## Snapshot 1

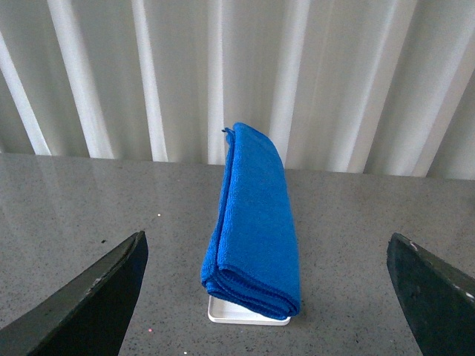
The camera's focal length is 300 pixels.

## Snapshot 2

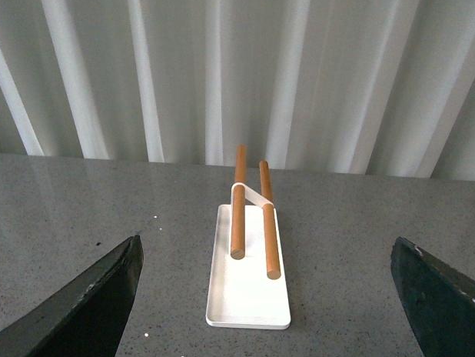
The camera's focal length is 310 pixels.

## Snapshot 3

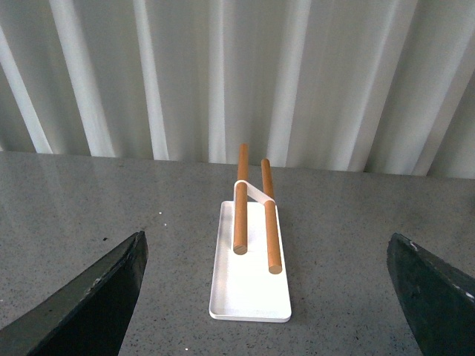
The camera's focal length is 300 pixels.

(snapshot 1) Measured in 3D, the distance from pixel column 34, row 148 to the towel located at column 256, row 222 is 68.5 centimetres.
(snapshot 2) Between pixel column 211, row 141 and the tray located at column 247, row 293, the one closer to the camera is the tray located at column 247, row 293.
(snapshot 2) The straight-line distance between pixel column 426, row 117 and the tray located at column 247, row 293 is 52.7 centimetres.
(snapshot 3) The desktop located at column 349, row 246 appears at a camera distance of 50.4 centimetres.
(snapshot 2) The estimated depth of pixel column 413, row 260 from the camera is 8.8 centimetres.
